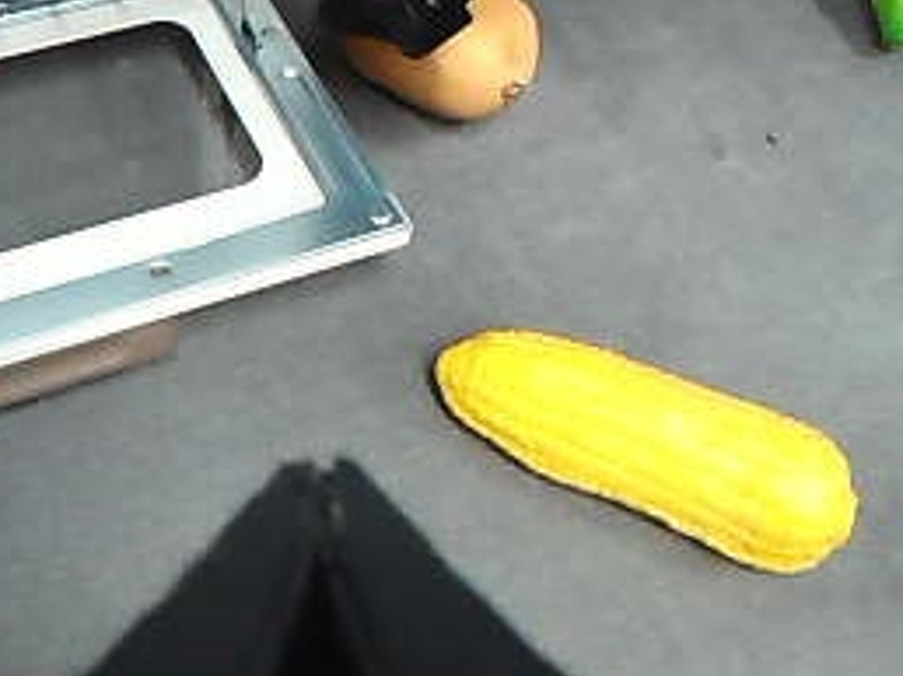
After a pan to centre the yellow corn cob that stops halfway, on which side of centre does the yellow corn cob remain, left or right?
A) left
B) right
B

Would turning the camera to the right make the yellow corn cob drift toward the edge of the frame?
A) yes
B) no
B

